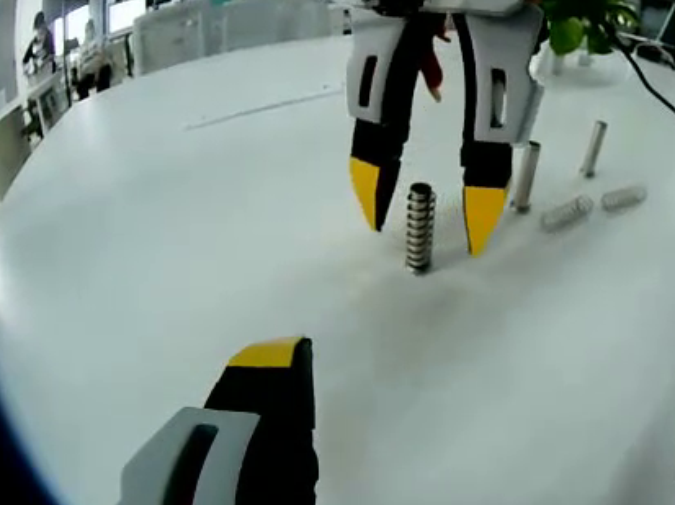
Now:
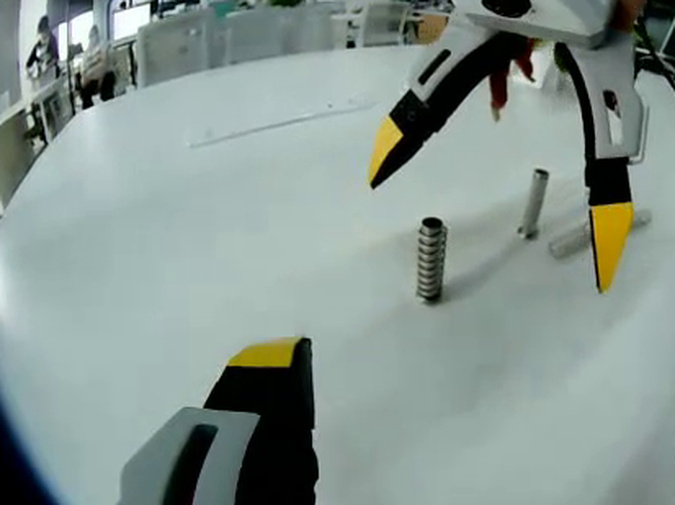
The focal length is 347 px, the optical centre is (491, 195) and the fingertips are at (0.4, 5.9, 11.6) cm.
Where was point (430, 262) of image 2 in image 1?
[419, 229]
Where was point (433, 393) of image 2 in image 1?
[424, 367]
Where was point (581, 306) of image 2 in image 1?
[574, 283]
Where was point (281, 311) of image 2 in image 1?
[277, 296]
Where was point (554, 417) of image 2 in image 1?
[549, 397]
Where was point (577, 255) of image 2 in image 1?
[570, 229]
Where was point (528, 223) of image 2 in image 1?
[520, 196]
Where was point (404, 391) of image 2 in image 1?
[394, 365]
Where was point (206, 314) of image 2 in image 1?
[201, 300]
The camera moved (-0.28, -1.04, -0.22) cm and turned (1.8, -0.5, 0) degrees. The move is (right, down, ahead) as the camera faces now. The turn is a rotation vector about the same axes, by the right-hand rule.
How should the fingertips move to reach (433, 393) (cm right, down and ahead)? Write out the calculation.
Match in image 1: (424, 367)
Lens distortion: too large to triangulate
Depth ≈ 15.3 cm
Right of the camera ≈ -2.9 cm
Down from the camera ≈ 10.0 cm
Offset = (right, down, depth) - fingertips = (-2.9, 10.0, 15.3) - (0.4, 5.9, 11.6) = (-3.3, 4.1, 3.7) cm
Would closing now pinch that exact spot? no
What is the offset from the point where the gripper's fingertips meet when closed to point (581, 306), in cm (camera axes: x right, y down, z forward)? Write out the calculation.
Match in image 1: (574, 283)
Lens distortion: too large to triangulate
Depth ≈ 22.0 cm
Right of the camera ≈ 6.0 cm
Down from the camera ≈ 7.5 cm
Offset = (right, down, depth) - fingertips = (6.0, 7.5, 22.0) - (0.4, 5.9, 11.6) = (5.6, 1.6, 10.4) cm
Would closing now pinch that exact spot? no
